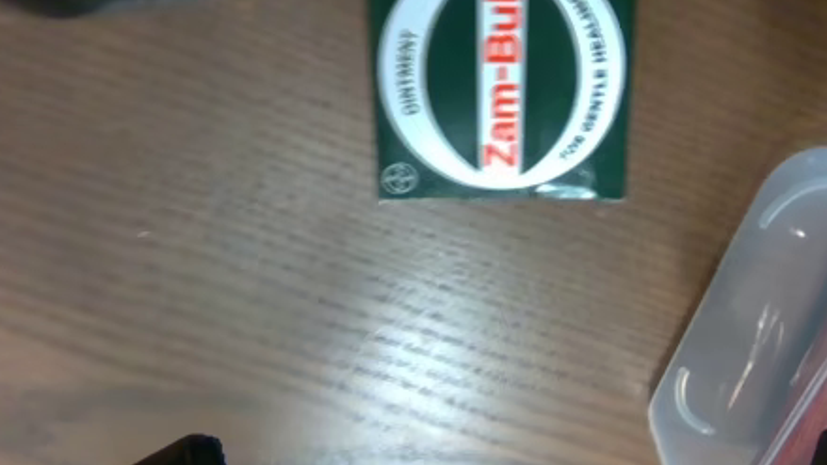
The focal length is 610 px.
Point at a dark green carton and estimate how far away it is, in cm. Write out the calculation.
Position in the image: (502, 0)
Endpoints: (373, 60), (632, 60)
Size in pixels = 632 - 373 = 259 px
Physical size ~ 5.8 cm
Depth = focal length * physical size / size in pixels = 610 * 5.8 / 259 = 13.7 cm
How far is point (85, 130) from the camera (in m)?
0.165
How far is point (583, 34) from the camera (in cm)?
13.6
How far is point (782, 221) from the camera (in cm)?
18.3
